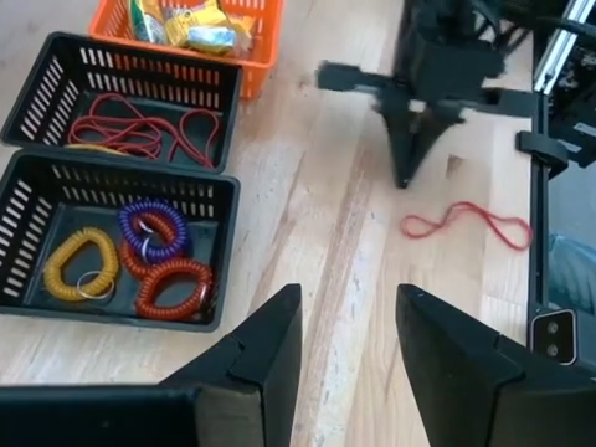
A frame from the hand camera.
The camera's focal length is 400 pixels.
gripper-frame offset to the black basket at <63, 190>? 20.0 cm left / 2.2 cm down / 19.9 cm forward.
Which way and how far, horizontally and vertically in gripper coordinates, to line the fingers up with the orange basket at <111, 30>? 18.4 cm left / 9.8 cm up.
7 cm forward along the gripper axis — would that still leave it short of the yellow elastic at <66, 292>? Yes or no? Yes.
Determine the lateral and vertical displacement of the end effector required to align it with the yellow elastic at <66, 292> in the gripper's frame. 18.3 cm left / 8.3 cm down.
